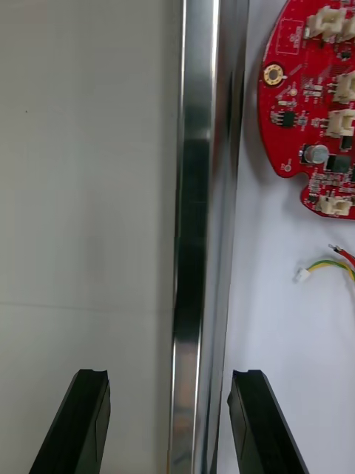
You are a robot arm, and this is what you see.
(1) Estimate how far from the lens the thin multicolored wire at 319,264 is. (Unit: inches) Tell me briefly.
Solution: Roughly 4.9 in.
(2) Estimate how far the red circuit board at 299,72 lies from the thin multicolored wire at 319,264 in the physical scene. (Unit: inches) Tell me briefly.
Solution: Best guess: 3.0 in.
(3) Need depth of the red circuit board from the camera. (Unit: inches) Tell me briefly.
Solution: 3.7 in from the camera.
